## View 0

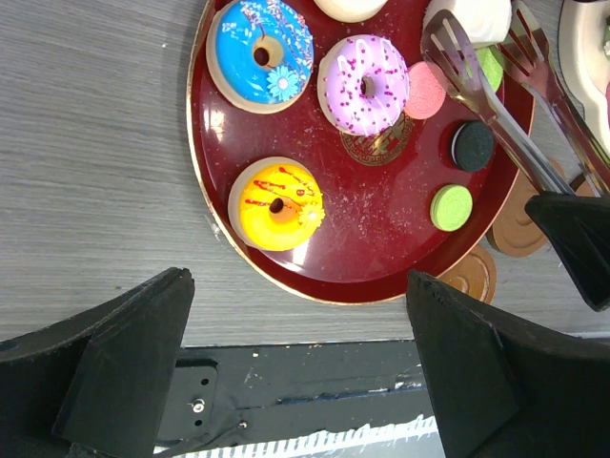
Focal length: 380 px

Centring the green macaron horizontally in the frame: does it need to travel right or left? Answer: left
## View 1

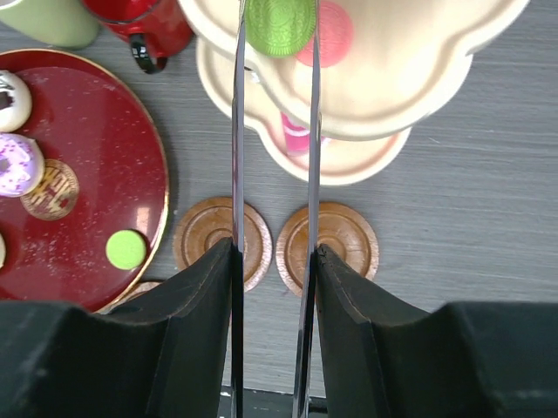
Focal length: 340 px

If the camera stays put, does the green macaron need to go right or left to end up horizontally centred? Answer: right
